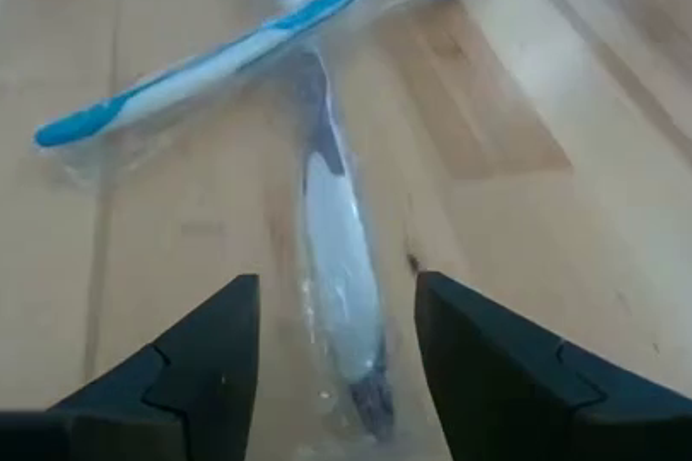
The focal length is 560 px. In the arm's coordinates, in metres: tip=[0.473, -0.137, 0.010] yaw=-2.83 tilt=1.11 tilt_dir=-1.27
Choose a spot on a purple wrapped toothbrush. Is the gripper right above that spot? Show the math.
Purple wrapped toothbrush: pixel (334, 263)
Where the gripper would land: (338, 334)
Error right in the picture ≈ 0.000 m
Error up in the picture ≈ 0.019 m
Picture right, in the arm's axes = (cos(yaw), sin(yaw)) = (cos(-2.83), sin(-2.83)) = (-0.952, -0.307)
Picture up, in the arm's axes = (-sin(yaw), cos(yaw)) = (0.307, -0.952)
Move = error right * picture right + error up * picture up = 0.000 * (-0.952, -0.307) + 0.019 * (0.307, -0.952) = (0.006, -0.018) m
Target = tip + move = (0.473, -0.137) + (0.006, -0.018) = (0.479, -0.155) m
Distance to move = sqrt(0.006^2 + (-0.018)^2) = 0.019 m
Lined up (within 0.02 m)? 0.019 < 0.02, so yes
